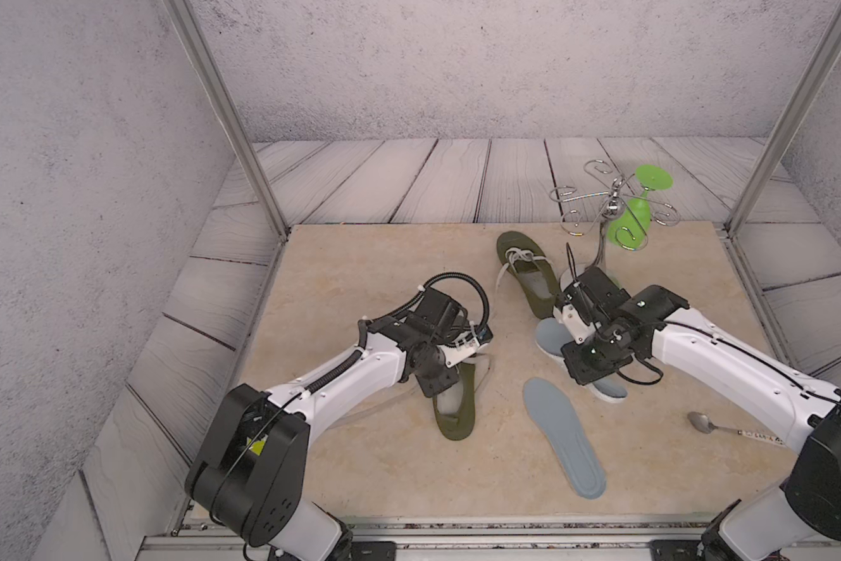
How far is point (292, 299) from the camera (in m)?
1.105
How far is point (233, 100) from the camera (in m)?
0.996
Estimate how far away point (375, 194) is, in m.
1.199
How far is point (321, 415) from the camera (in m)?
0.489
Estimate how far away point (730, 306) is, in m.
1.078
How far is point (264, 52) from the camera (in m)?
0.927
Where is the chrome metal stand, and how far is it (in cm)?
(606, 197), 88.2 cm
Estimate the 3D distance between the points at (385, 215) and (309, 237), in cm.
20.1
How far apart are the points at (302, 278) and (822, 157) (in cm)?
115.6
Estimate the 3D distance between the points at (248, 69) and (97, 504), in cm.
78.2
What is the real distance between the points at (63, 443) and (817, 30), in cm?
137.8
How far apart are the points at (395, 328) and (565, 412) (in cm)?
44.0
